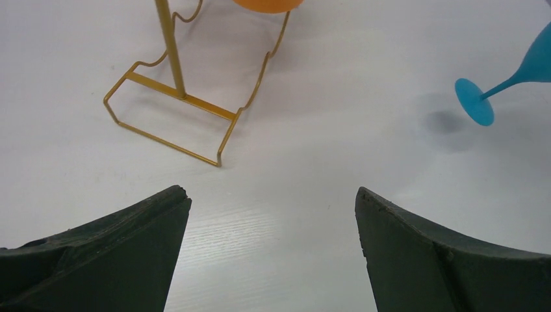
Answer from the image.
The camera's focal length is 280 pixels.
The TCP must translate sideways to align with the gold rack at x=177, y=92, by 0.123m left.
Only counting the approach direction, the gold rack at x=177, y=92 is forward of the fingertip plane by 0.197m.
